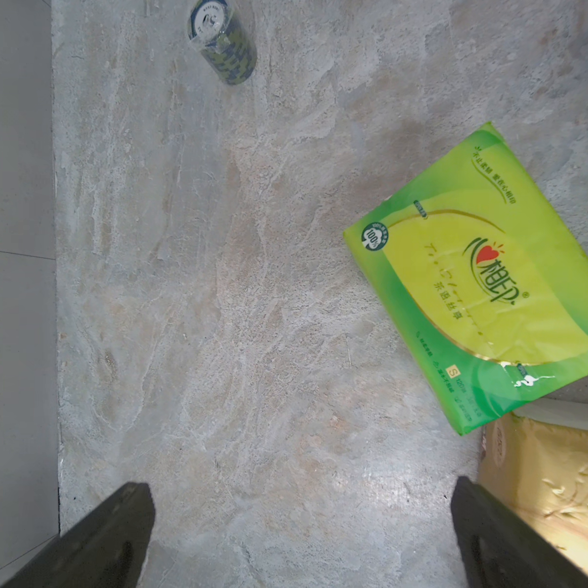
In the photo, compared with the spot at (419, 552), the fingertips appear higher.
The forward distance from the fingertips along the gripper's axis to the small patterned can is 9 inches.
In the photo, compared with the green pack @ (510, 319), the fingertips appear lower.
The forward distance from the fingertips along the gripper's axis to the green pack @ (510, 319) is 3 inches.
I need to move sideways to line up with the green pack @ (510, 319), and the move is 4 inches to the right.
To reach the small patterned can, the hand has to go left.
